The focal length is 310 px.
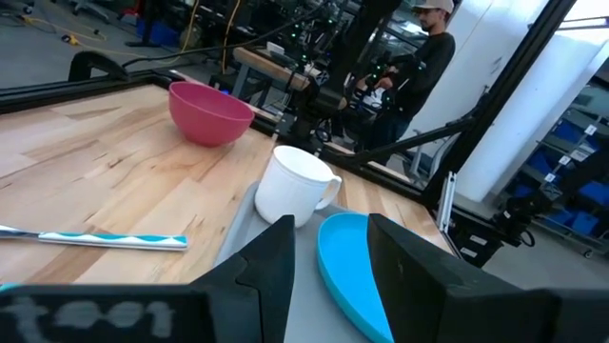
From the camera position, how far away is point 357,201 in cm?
62.1

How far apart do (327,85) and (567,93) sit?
13.779 feet

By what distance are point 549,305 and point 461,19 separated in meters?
4.350

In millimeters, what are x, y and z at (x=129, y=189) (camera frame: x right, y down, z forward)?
(-209, 17, 361)

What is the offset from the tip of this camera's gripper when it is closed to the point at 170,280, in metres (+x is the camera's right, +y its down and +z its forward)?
(-0.133, 0.077, 0.168)

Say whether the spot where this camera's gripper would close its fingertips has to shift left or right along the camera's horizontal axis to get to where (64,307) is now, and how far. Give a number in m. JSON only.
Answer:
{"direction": "left", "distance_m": 0.038}

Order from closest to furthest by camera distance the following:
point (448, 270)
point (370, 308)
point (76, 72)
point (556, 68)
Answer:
1. point (448, 270)
2. point (370, 308)
3. point (76, 72)
4. point (556, 68)

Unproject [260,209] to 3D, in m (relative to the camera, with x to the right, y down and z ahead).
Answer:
(-0.063, 0.047, 0.416)

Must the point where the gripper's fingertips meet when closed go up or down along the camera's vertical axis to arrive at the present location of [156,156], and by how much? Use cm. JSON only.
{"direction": "up", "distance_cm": 4.5}

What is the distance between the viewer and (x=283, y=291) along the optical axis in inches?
3.03

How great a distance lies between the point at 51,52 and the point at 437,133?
12.052ft

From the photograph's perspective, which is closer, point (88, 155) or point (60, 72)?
point (88, 155)

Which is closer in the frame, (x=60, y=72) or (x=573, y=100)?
(x=60, y=72)

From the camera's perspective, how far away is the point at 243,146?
61.3 cm

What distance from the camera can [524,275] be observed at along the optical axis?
2903 mm

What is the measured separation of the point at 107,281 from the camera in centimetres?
25.1

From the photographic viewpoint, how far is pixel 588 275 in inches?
147.59

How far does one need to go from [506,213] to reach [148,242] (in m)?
0.831

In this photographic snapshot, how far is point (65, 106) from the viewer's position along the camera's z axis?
46.2 cm

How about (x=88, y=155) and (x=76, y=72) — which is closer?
(x=88, y=155)

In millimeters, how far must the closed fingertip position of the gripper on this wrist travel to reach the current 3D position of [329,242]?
323

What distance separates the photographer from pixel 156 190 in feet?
1.248

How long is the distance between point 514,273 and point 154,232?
11.139 feet

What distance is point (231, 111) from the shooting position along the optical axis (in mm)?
606

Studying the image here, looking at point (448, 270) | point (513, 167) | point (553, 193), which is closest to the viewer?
point (448, 270)

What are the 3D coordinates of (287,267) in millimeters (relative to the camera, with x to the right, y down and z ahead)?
(-5, 25, 82)

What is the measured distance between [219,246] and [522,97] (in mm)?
4144
